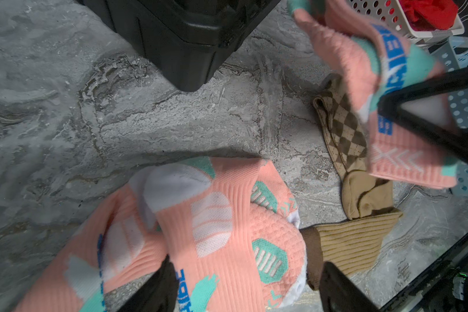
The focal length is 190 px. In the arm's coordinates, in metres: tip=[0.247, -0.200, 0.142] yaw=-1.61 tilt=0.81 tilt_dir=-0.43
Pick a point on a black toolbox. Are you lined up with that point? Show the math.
Black toolbox: at (187, 34)
Going straight down, the gripper lands at: (208, 247)
Error right in the picture ≈ -0.039 m
Error up in the picture ≈ 0.147 m
Picture right, in the arm's axes = (cos(yaw), sin(yaw)) = (cos(-1.61), sin(-1.61)) = (-0.039, -0.999)
Picture up, in the arm's axes = (-sin(yaw), cos(yaw)) = (0.999, -0.039)
Move = error right × picture right + error up × picture up = -0.039 × (-0.039, -0.999) + 0.147 × (0.999, -0.039) = (0.148, 0.033) m
New position = tip + move = (0.247, -0.200) + (0.148, 0.033) = (0.395, -0.167) m
Length of the move = √(0.148² + 0.033²) = 0.152 m
Lined up (within 0.02 m)? 0.152 ≥ 0.02, so no
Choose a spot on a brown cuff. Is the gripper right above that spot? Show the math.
Brown cuff: at (310, 234)
Going straight down, the gripper lands at: (208, 247)
Error right in the picture ≈ 0.136 m
Error up in the picture ≈ 0.007 m
Picture right, in the arm's axes = (cos(yaw), sin(yaw)) = (cos(-1.61), sin(-1.61)) = (-0.039, -0.999)
Picture up, in the arm's axes = (-sin(yaw), cos(yaw)) = (0.999, -0.039)
Move = error right × picture right + error up × picture up = 0.136 × (-0.039, -0.999) + 0.007 × (0.999, -0.039) = (0.002, -0.136) m
New position = tip + move = (0.247, -0.200) + (0.002, -0.136) = (0.249, -0.336) m
Length of the move = √(0.002² + (-0.136)²) = 0.136 m
Lined up (within 0.02 m)? 0.136 ≥ 0.02, so no
